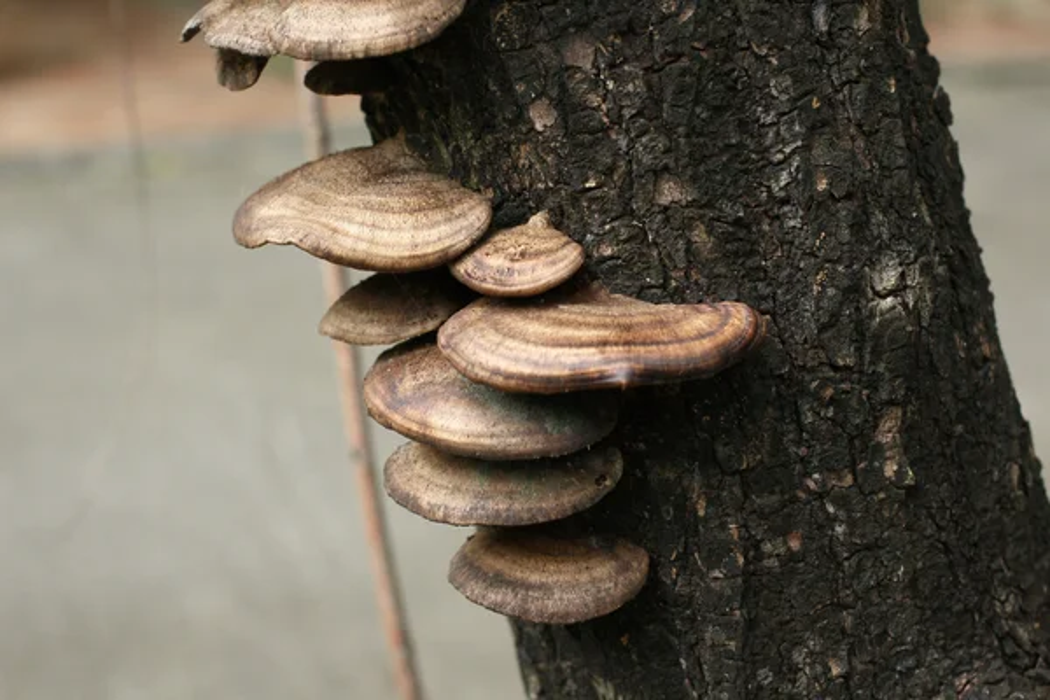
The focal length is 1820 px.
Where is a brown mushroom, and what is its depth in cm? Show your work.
Location: (595, 342)
Edge pixels: (438, 342), (763, 335)
Span in pixels = √((763 - 438)² + (342 - 335)²) = 325 px
True span ≈ 9.0 cm
Distance from the camera = focal length · true span / span in pixels = 1820 · 9.0 / 325 = 50.4 cm
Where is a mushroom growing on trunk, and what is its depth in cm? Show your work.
Location: (366, 210)
Edge pixels: (240, 209), (490, 214)
Span in pixels = √((490 - 240)² + (214 - 209)²) = 250 px
True span ≈ 7.4 cm
Distance from the camera = focal length · true span / span in pixels = 1820 · 7.4 / 250 = 53.9 cm
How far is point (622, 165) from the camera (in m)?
0.530
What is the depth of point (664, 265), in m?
0.535
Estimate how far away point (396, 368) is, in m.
0.552
